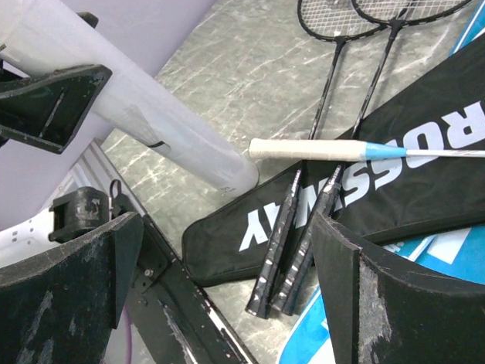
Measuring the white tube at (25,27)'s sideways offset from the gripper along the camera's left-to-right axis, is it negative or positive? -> Negative
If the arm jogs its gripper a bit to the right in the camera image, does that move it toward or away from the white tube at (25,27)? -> Away from
